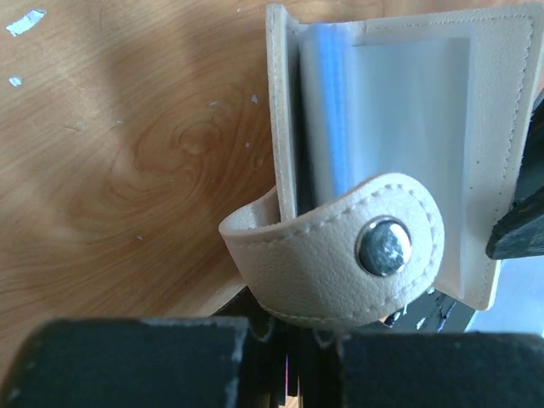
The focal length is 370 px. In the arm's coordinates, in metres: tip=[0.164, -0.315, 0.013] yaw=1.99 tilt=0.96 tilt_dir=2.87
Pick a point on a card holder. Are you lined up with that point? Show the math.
Card holder: at (433, 161)
Spot straight below the gripper: (283, 246)
Gap right in the image ≈ 0.016 m
Gap up in the image ≈ 0.039 m
Image right, in the arm's axes = (cos(yaw), sin(yaw)) = (cos(1.99), sin(1.99)) = (-0.407, 0.913)
Image up, in the arm's axes = (-sin(yaw), cos(yaw)) = (-0.913, -0.407)
Move = gap right × image right + gap up × image up = 0.016 × (-0.407, 0.913) + 0.039 × (-0.913, -0.407) = (-0.042, -0.001) m
New position = tip + move = (0.164, -0.315) + (-0.042, -0.001) = (0.122, -0.316) m
Distance to move = √((-0.042)² + (-0.001)²) = 0.042 m
Lined up (within 0.02 m)? 0.042 ≥ 0.02, so no
